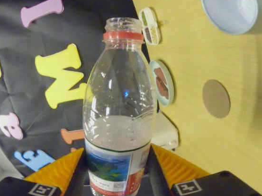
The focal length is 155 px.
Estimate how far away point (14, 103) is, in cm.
93.1
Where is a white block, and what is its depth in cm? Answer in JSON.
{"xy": [167, 133], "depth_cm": 57.1}
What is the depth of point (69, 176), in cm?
9.0
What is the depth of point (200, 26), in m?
0.31
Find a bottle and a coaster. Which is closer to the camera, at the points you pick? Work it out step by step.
Bottle: at (118, 108), depth ≈ 10.4 cm
Coaster: at (216, 98), depth ≈ 33.9 cm
Depths: 10.4 < 33.9
Closer to the camera: bottle
